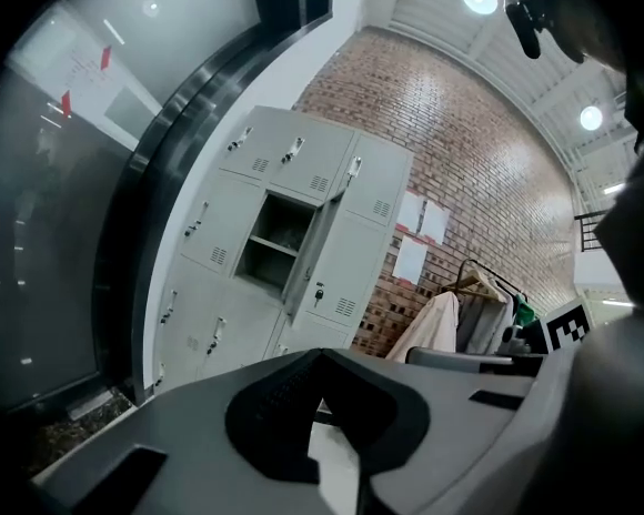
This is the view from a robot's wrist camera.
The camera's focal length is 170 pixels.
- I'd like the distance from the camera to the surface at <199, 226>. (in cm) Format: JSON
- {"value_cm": 66.9}
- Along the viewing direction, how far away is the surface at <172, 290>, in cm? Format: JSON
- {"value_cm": 63.9}
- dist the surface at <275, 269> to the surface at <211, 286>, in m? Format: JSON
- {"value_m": 0.398}
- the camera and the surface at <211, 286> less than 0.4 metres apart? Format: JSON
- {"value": false}
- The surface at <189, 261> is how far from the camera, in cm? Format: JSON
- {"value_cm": 65.4}
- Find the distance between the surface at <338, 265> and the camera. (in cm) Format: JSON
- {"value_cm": 68.0}
